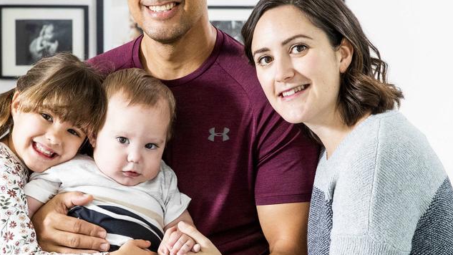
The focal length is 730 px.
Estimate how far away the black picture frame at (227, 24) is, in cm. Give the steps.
Edges: (208, 9), (252, 9)
Physical size ≈ 23.1 cm
Size in pixels = 252 - 208 = 44 px
Distance from the camera = focal length * physical size / size in pixels = 730 * 23.1 / 44 = 383.2 cm
